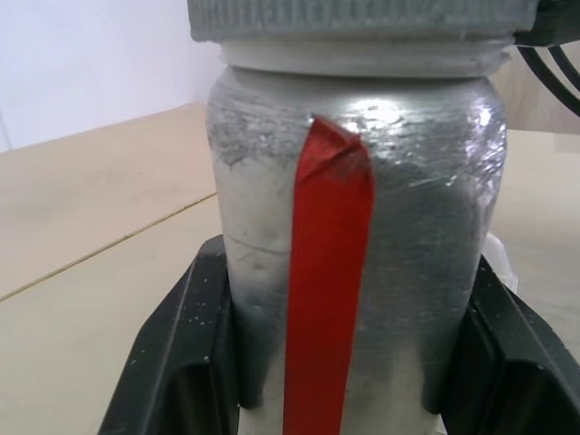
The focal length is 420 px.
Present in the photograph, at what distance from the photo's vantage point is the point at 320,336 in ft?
0.200

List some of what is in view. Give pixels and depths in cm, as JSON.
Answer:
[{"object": "silver-grey jar", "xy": [356, 281], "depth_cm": 5.8}]

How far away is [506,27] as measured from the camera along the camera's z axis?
54 mm

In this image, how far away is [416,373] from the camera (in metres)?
0.066

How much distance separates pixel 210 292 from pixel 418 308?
0.032 m

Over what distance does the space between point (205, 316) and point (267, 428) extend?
2.7cm

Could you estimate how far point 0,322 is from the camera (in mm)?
251

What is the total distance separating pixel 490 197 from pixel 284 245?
0.031 meters

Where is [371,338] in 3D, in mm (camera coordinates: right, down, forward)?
(12, 18, 62)

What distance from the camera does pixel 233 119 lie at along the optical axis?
6.1 centimetres

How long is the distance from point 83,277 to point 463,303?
0.943ft

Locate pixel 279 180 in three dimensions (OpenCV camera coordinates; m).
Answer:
(-0.001, -0.005, 0.058)

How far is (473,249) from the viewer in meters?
0.062

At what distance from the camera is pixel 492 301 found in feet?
0.222

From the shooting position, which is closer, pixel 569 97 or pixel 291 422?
pixel 291 422

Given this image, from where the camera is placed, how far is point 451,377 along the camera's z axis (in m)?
0.071
